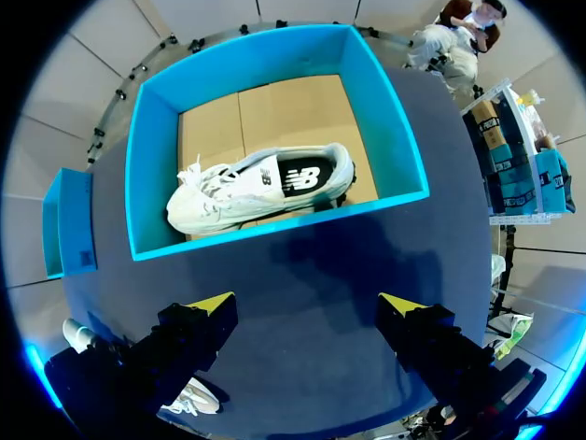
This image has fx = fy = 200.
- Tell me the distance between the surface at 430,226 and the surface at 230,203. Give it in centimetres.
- 34.6 centimeters
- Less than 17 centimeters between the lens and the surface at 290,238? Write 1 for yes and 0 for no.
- 0
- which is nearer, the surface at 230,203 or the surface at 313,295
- the surface at 230,203
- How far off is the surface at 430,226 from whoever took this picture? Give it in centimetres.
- 30.8 centimeters
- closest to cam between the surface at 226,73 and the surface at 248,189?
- the surface at 248,189
